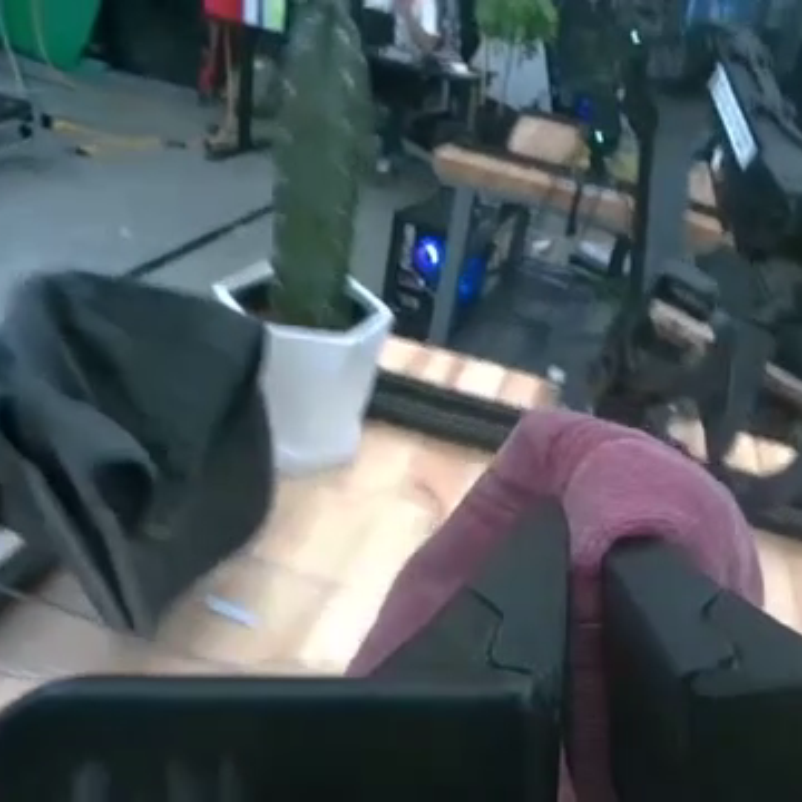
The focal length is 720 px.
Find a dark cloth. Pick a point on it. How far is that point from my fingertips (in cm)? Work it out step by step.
Where the fingertips would meet: pixel (575, 534), depth ≈ 11.0 cm
Dark cloth: pixel (65, 431), depth ≈ 32.6 cm
Ahead = object depth - fingertip depth = 32.6 - 11.0 = 21.6 cm
Right of the fingertips ≈ -21.1 cm
Down from the fingertips ≈ -0.8 cm
Total distance = sqrt(ahead^2 + right^2 + down^2) = sqrt(21.6^2 + (-21.1)^2 + (-0.8)^2) = 30.2 cm
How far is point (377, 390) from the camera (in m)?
0.763
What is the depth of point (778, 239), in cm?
43.0
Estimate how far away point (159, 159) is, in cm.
398.4
